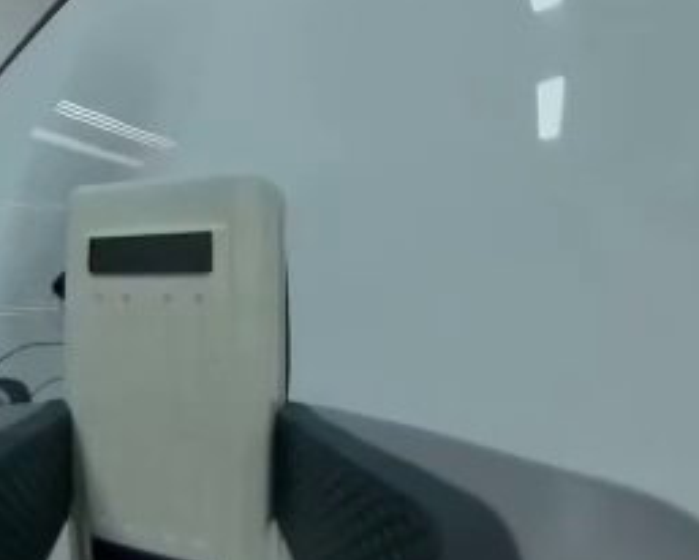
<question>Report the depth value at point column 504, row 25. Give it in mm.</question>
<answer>That's 189 mm.</answer>
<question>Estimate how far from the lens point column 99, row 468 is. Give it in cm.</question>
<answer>About 8.3 cm from the camera.</answer>
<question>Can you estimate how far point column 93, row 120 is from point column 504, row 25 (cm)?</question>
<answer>Straight line: 35.1 cm.</answer>
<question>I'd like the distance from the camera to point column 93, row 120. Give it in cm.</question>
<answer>Looks like 32.1 cm.</answer>
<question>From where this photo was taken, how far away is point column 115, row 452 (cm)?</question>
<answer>8.4 cm, roughly.</answer>
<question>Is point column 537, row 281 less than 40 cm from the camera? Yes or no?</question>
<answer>yes</answer>
